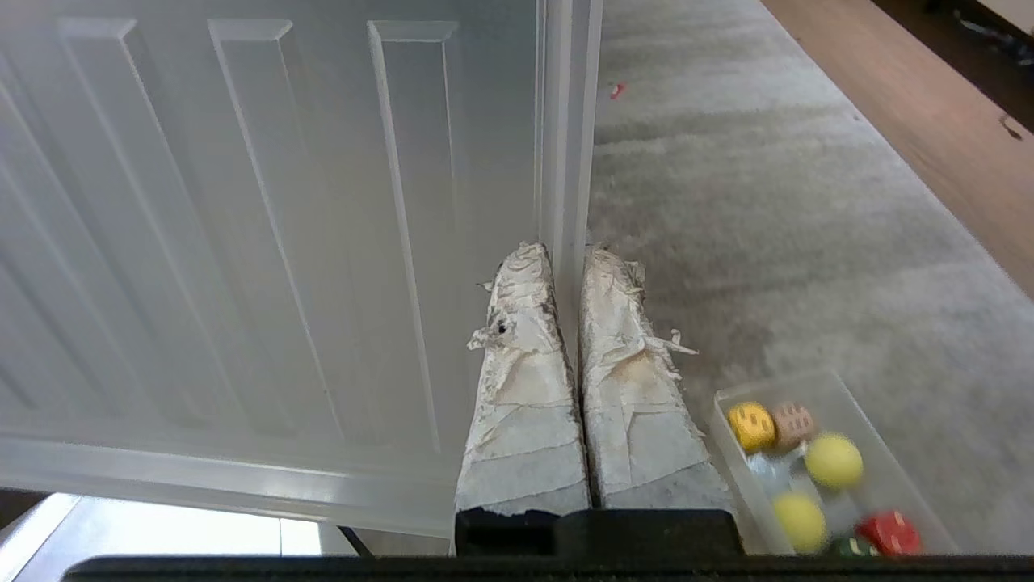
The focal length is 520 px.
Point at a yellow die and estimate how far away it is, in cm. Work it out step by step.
Position in the image: (751, 425)
Endpoints: (741, 403), (763, 446)
Size in the image = sqrt((763 - 741)^2 + (446 - 403)^2) = 48 px
Physical size ≈ 5.9 cm
Distance = focal length * physical size / size in the image = 520 * 5.9 / 48 = 63.9 cm
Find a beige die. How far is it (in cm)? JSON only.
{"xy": [793, 422], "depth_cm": 66.9}
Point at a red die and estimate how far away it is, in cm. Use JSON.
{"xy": [886, 532], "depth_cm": 58.9}
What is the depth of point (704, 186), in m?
1.02
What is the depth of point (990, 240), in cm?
90.9
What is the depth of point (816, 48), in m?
1.32
